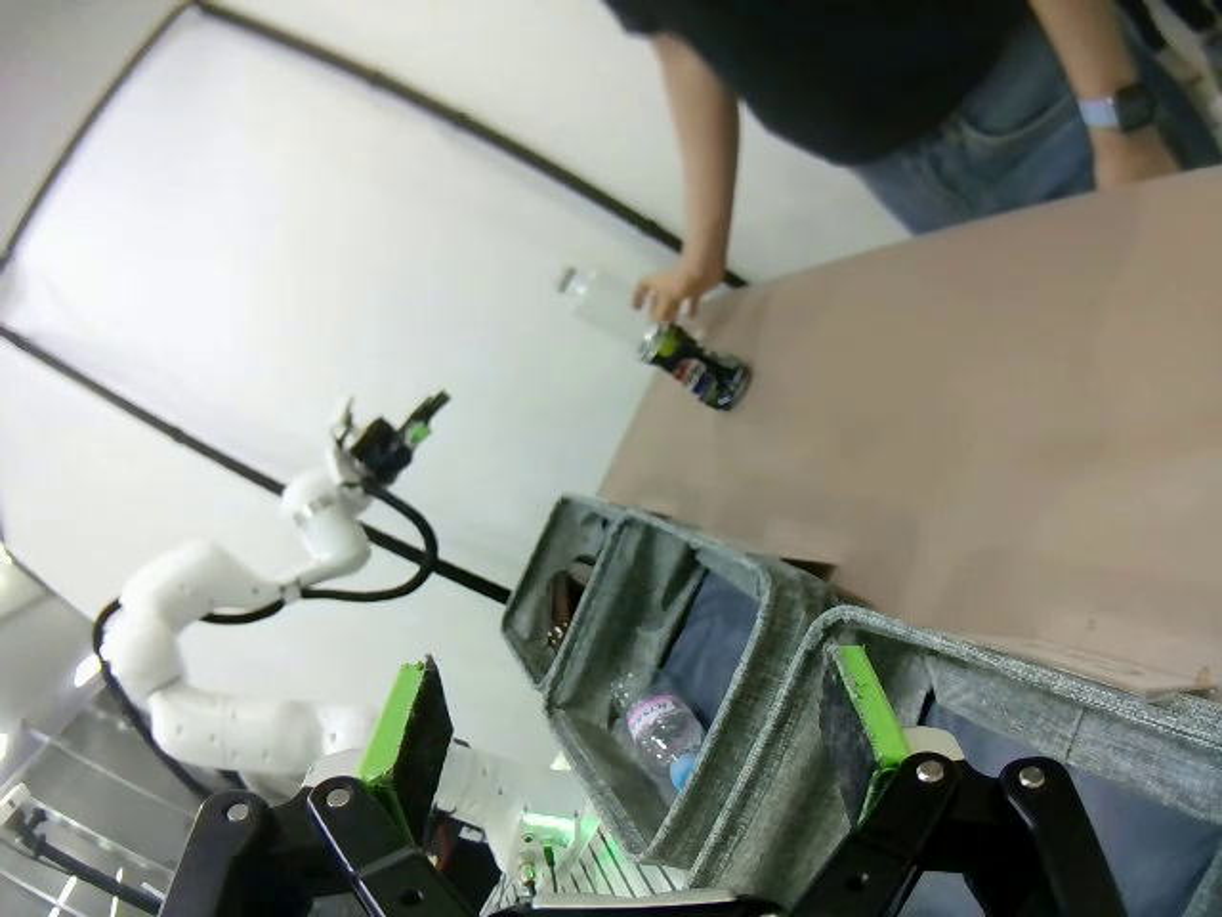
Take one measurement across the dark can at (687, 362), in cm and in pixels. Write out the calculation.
Actual size ≈ 13.4 cm
Endpoints: (644, 339), (742, 393)
Size in the image = √((742 − 644)² + (393 − 339)²) = 112 px
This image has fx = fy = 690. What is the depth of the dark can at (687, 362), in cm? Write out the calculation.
Depth = focal length × actual size / size in the image = 690 × 13.4 / 112 = 82.6 cm
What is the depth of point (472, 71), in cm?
156.0
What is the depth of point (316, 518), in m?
1.053
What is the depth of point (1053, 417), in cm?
37.6
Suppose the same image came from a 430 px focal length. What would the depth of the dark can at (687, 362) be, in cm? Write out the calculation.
Depth = focal length × actual size / size in the image = 430 × 13.4 / 112 = 51.4 cm
